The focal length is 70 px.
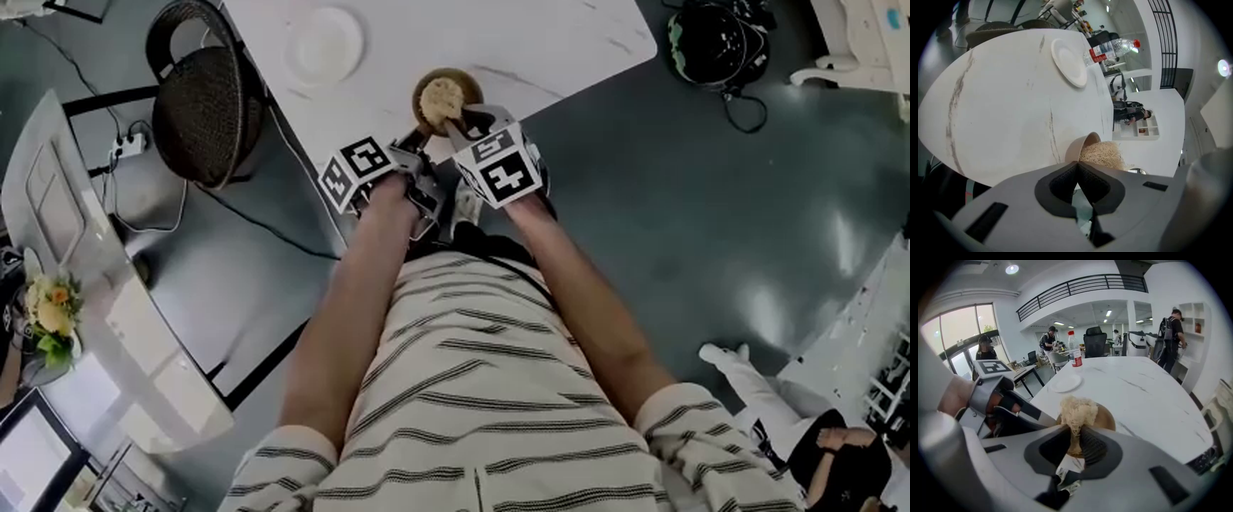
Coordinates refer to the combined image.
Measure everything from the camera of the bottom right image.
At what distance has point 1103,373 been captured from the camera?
37.3 cm

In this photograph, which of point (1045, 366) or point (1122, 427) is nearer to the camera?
point (1122, 427)

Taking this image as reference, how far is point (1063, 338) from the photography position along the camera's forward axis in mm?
4851

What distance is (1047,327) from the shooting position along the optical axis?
4.280 m

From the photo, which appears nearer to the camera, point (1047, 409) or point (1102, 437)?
point (1102, 437)

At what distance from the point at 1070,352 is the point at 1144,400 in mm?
391

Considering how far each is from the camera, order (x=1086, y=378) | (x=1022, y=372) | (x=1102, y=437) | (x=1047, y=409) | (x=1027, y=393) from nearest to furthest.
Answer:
(x=1102, y=437)
(x=1047, y=409)
(x=1086, y=378)
(x=1022, y=372)
(x=1027, y=393)

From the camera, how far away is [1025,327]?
2823mm

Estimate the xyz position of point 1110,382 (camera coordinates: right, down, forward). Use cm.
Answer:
(14.2, -2.1, 29.7)

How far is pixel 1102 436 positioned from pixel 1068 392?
0.801 feet

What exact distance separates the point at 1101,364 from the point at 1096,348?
3.787 feet

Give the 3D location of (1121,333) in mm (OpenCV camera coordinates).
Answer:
(3604, -4334, 4630)

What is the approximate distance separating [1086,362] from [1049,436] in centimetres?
55.8

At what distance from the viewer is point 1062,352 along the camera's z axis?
73.15 inches

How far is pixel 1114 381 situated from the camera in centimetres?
29.9

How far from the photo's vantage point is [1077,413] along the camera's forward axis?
10.1 cm

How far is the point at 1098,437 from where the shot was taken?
0.219 feet
